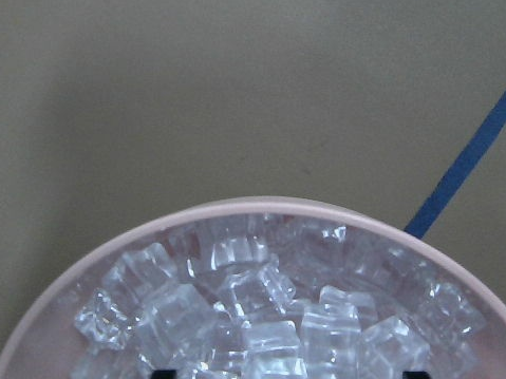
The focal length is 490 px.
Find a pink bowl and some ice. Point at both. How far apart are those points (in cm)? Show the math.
Pink bowl: at (44, 347), depth ≈ 18.9 cm
Ice: at (100, 320), depth ≈ 20.4 cm
Difference across the image ≈ 1.8 cm
Depth difference = 20.4 - 18.9 = 1.5 cm
Straight-line distance = sqrt(difference across the image^2 + depth difference^2) = sqrt(1.8^2 + 1.5^2) = 2.3 cm
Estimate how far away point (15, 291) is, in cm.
26.5
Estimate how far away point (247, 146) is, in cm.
25.0
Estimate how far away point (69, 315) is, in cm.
19.8
